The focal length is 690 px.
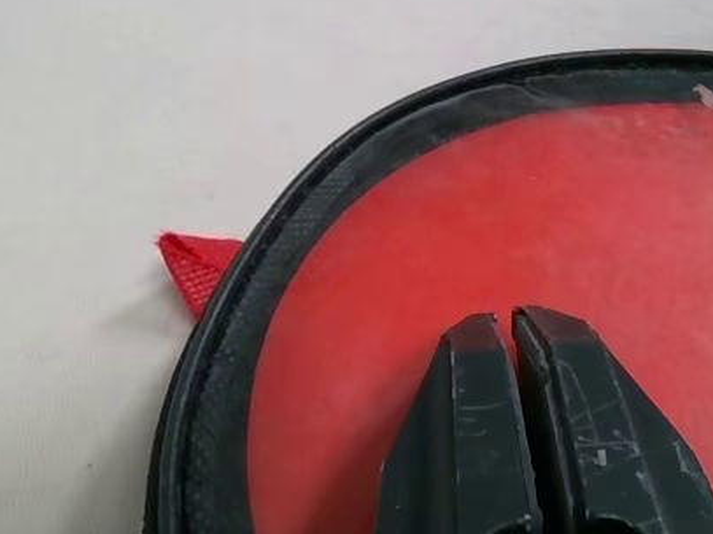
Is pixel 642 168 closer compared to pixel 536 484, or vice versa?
pixel 536 484

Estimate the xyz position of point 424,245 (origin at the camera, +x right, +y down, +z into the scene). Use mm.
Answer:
(12, -4, 118)

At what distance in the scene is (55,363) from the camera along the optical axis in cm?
13.9

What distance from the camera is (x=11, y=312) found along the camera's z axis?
0.149m

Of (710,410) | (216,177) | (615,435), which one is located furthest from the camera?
(216,177)

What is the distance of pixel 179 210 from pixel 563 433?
120 mm

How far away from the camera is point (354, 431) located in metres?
0.101

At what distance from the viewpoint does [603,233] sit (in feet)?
0.392

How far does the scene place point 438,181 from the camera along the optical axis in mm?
125

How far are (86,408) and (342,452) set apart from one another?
0.187 feet

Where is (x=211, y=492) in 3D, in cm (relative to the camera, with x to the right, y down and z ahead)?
(-1.8, 2.8, 9.0)

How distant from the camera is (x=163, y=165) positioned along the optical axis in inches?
7.01

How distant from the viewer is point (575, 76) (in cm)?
14.7

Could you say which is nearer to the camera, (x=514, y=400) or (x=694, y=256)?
(x=514, y=400)

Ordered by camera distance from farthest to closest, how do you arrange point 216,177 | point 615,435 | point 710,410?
1. point 216,177
2. point 710,410
3. point 615,435

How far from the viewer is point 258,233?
11.5 centimetres

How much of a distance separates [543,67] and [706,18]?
0.109m

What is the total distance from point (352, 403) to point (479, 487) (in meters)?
0.043

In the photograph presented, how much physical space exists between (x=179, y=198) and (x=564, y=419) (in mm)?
123

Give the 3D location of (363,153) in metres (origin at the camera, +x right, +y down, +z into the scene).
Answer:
(0.002, -0.021, 0.131)

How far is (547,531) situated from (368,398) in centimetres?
4.5

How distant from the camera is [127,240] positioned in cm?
16.0

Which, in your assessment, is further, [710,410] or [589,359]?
[710,410]
